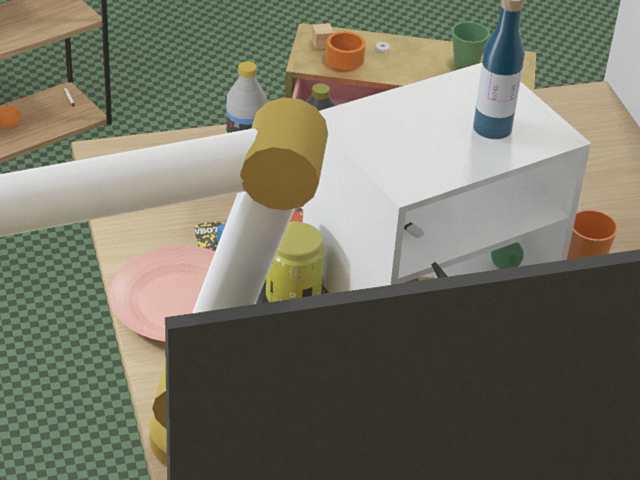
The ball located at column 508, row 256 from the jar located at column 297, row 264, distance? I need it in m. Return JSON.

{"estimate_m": 0.36}

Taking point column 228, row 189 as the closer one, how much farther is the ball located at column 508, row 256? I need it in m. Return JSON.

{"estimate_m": 0.63}

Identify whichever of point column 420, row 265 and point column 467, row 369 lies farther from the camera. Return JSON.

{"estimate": "point column 420, row 265"}

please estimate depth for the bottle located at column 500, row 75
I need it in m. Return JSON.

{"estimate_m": 2.21}

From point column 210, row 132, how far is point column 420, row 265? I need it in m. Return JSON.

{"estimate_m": 0.64}

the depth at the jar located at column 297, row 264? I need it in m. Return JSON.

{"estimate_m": 2.33}

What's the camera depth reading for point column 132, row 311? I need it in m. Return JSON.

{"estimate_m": 2.37}

